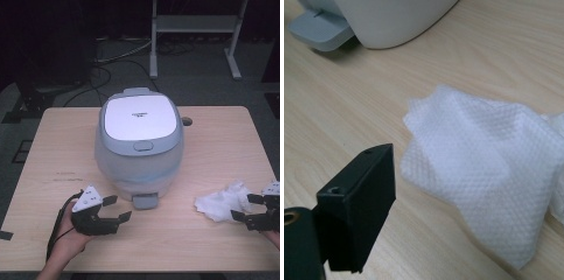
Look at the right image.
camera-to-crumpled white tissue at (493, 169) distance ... 15.7 centimeters.
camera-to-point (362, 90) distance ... 24.5 centimeters.
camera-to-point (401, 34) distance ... 25.6 centimeters.
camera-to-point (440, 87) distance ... 20.2 centimeters.
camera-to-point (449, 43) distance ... 25.4 centimeters.
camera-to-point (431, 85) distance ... 22.8 centimeters.
